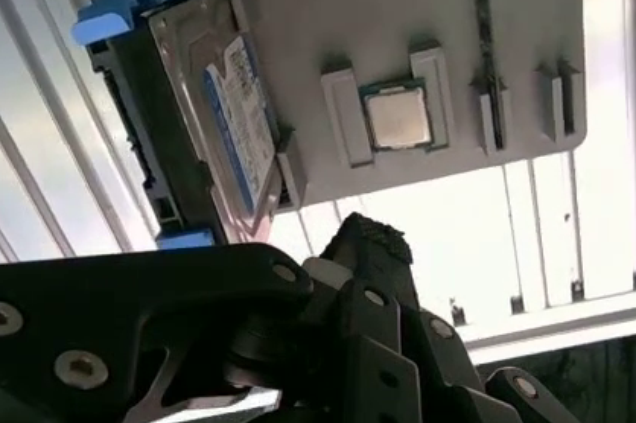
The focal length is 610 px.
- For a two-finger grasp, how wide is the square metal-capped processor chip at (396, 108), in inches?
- 1.3 inches wide.
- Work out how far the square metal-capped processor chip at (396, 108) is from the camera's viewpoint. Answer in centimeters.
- 32.6 centimeters, roughly.
